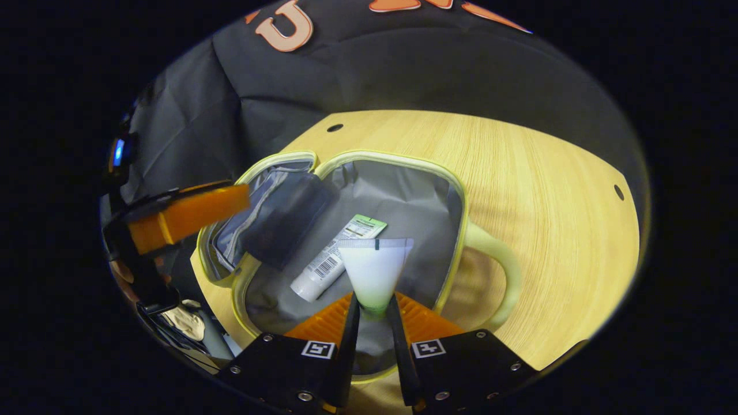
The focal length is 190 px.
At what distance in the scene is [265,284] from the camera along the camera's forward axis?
20.0 centimetres

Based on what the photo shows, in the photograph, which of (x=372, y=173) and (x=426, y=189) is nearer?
(x=426, y=189)

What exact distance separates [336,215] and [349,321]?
19.9 centimetres

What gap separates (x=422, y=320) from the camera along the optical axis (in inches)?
3.70

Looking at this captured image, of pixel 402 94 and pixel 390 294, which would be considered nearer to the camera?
pixel 390 294

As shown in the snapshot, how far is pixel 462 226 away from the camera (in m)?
0.155

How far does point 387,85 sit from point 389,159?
0.335 m

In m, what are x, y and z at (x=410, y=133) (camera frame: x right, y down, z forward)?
(0.086, -0.204, 0.379)

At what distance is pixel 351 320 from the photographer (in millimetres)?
97

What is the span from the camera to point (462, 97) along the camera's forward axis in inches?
12.65

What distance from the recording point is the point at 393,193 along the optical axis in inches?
10.76

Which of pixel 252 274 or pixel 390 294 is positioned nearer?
pixel 390 294

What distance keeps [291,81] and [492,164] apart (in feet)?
2.186

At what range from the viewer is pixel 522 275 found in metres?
0.162

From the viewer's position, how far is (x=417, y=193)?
25.0 centimetres

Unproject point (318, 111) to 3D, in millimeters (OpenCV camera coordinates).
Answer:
(-197, -422, 565)

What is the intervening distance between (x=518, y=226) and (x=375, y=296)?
8.78 inches
